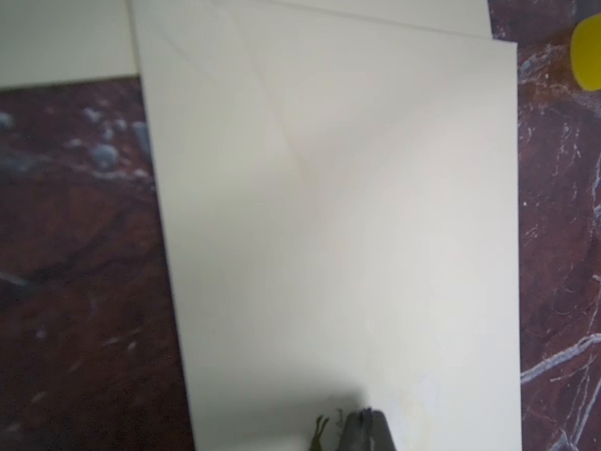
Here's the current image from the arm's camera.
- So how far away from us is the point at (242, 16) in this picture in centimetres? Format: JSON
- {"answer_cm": 8.1}
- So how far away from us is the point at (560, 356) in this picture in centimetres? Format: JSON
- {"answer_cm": 12.6}
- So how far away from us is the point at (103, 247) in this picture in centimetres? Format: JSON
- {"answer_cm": 7.6}
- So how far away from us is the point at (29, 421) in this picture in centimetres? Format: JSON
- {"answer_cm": 7.5}
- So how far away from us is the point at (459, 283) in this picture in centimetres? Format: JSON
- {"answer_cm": 10.5}
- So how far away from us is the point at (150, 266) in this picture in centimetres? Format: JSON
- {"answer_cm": 7.9}
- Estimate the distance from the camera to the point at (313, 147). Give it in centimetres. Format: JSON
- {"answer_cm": 8.7}
